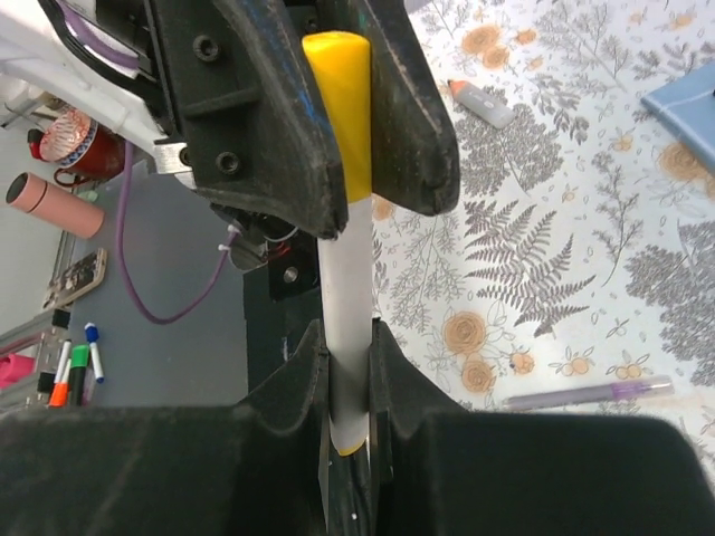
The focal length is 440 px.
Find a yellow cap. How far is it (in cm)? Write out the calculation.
Position in the image: (339, 55)
Edges: (332, 32), (370, 164)
Apparent size = sqrt((370 - 332)^2 + (164 - 32)^2) = 137 px
Physical size ≈ 2.6 cm
Depth = focal length * physical size / apparent size = 440 * 2.6 / 137 = 8.4 cm
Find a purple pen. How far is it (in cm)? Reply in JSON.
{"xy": [659, 385], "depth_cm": 30.9}
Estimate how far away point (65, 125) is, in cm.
80.3
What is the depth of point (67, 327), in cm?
72.2
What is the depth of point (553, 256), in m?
0.389
